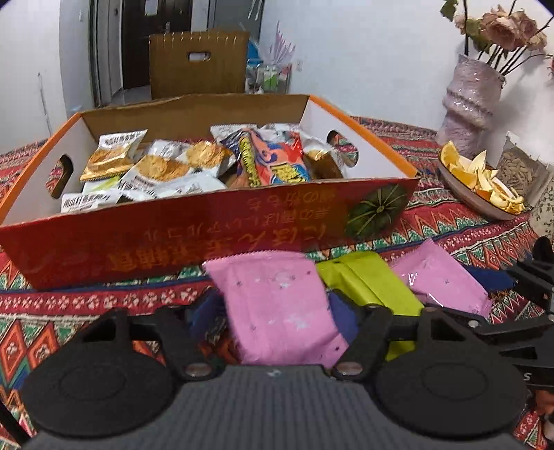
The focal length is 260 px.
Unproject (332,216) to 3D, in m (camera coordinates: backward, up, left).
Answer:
(-0.178, 0.010, -0.040)

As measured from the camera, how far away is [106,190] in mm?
182

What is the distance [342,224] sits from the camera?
18.8 centimetres

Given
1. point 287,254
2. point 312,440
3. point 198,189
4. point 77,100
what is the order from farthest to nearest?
point 77,100 → point 198,189 → point 287,254 → point 312,440

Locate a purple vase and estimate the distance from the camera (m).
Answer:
(471, 104), 0.381 m

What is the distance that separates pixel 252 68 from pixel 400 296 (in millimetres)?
2028

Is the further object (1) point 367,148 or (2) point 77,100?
(2) point 77,100

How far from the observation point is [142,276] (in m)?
0.163

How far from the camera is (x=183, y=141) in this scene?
317mm

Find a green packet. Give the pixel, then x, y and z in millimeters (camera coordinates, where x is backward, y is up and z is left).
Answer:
(371, 284), at (-160, -35, -63)

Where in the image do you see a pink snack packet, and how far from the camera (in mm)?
(277,305), 136 mm

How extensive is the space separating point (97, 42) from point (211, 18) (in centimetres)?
168.3

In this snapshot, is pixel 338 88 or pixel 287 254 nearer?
pixel 287 254

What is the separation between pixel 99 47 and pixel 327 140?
12.524ft

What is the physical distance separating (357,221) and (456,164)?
286mm

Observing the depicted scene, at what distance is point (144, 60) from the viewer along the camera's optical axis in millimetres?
3172

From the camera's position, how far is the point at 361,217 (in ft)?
0.624

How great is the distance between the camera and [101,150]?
22.9 cm

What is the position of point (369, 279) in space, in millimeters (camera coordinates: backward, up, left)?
(-163, -32, -63)

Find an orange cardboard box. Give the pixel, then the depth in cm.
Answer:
[208, 225], 14.8 cm

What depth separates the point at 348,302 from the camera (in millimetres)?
125
